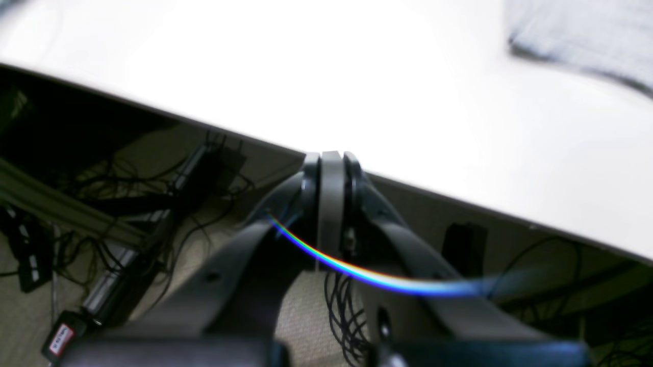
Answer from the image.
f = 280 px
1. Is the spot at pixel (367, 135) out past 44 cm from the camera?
Nope
